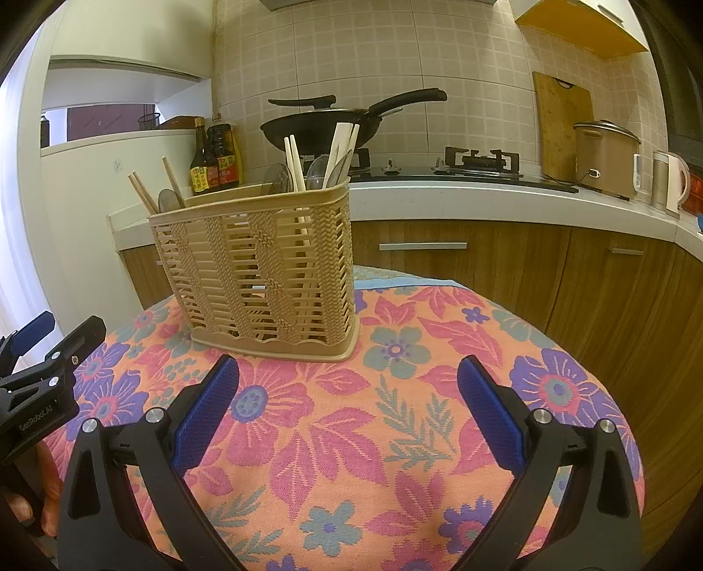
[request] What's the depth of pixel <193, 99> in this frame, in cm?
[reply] 78.9cm
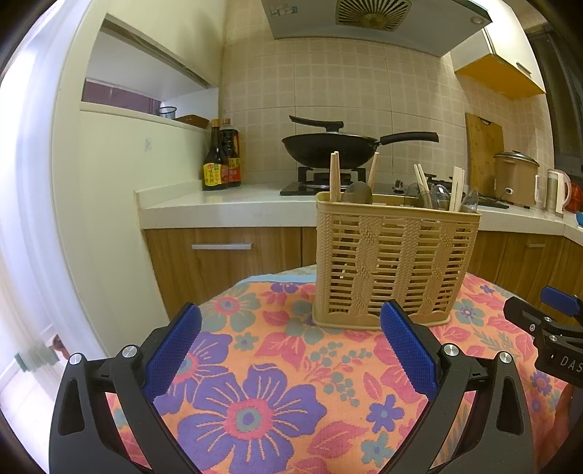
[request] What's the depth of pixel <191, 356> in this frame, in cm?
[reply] 19.9cm
